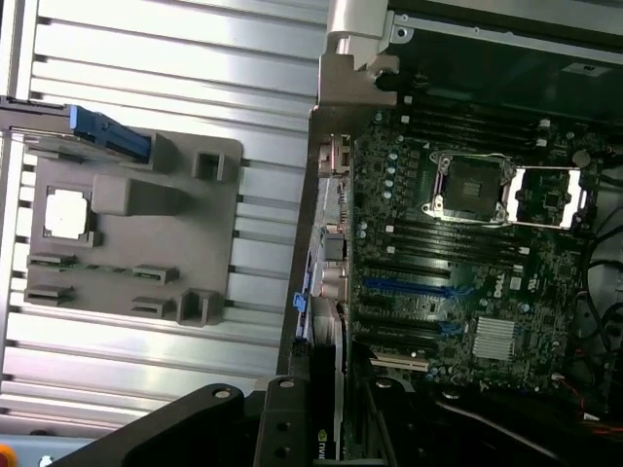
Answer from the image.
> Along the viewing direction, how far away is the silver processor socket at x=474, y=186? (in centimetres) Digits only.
41.2
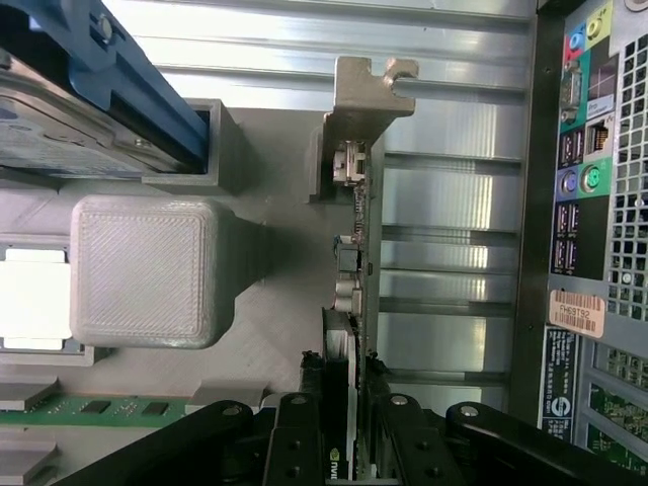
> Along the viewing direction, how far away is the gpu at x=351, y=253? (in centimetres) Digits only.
14.3
